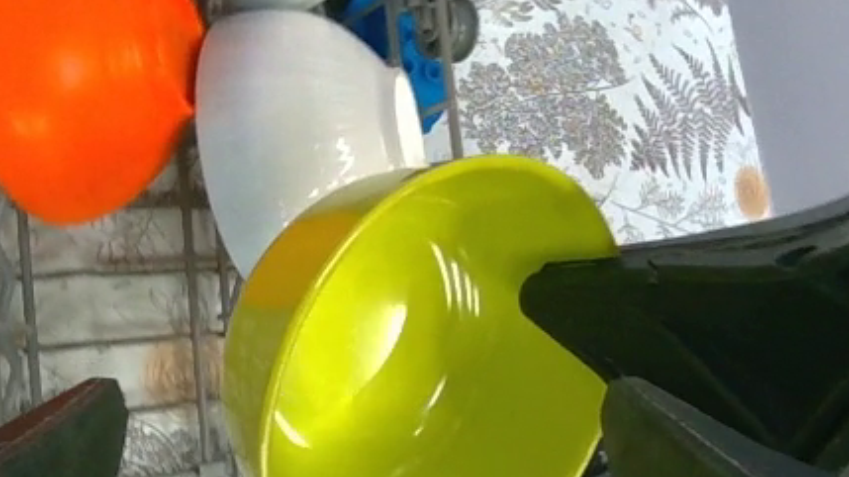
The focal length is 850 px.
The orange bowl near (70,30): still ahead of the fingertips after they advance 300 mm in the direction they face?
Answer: Nope
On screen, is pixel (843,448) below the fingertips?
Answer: Yep
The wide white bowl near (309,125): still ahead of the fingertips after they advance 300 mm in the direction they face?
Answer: Nope
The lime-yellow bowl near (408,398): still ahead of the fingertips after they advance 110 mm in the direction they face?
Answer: Nope
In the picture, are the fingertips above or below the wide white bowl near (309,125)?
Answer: Below
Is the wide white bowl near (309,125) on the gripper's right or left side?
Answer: left
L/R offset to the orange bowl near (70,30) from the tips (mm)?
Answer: left: 95
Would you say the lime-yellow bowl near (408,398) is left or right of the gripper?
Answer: right
